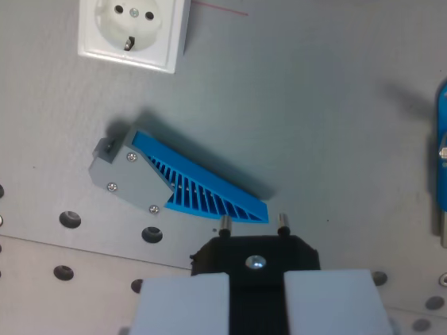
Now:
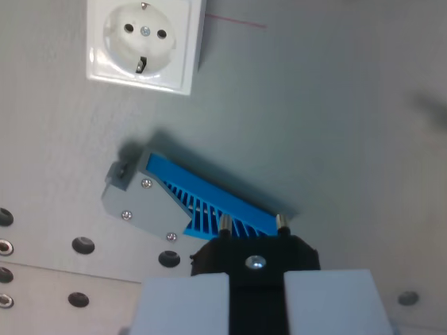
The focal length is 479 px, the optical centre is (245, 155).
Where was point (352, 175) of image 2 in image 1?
[326, 157]
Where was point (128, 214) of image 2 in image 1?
[113, 186]
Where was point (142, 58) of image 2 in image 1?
[130, 37]
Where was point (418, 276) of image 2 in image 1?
[386, 257]
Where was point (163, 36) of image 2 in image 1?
[151, 17]
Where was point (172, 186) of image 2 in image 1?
[156, 161]
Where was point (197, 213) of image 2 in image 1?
[178, 187]
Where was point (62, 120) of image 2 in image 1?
[53, 96]
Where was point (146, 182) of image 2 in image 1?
[131, 155]
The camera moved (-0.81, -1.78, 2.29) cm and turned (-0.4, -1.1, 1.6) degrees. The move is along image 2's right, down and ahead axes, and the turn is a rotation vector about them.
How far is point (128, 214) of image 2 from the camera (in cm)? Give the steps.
In image 1: (113, 186)
Lens distortion: small
Corrected for the turn = (113, 186) rotated by (0.4, 1.1, -1.6) degrees = (124, 186)
Parallax in y = 186 - 214 = -28 px
Pixels from centre = 186 - 155 = 31 px
Depth = (focal length × move down - pixels from centre × move ahead) / parallax = (479 × (-1.78) - 31 × 2.29) / (-28) = (-852.62 - 70.99) / (-28) = -923.61 / (-28) = 33.0 cm
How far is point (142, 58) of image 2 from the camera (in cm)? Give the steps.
In image 1: (130, 37)
Lens distortion: small
Corrected for the turn = (130, 37) rotated by (0.4, 1.1, -1.6) degrees = (136, 37)
Parallax in y = 37 - 58 = -21 px
Pixels from centre = 37 - 155 = -118 px
Depth = (focal length × move down - pixels from centre × move ahead) / parallax = (479 × (-1.78) - (-118) × 2.29) / (-21) = (-852.62 - (-270.22)) / (-21) = -582.4 / (-21) = 27.7 cm
